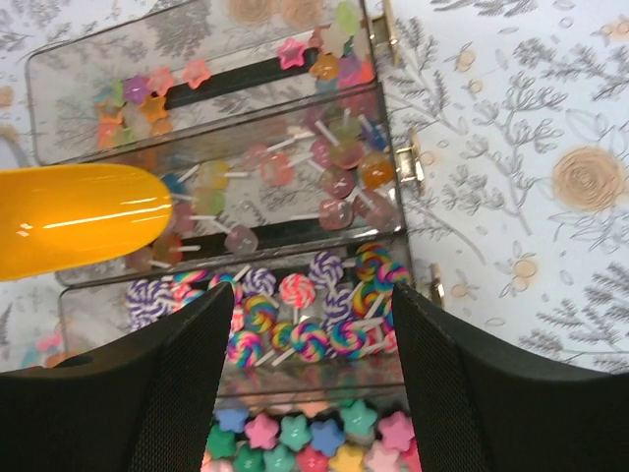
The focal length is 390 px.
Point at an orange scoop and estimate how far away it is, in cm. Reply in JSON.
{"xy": [69, 216], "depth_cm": 22.2}
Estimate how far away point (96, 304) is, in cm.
31.4
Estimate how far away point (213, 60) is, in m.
0.291
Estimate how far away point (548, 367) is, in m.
0.070
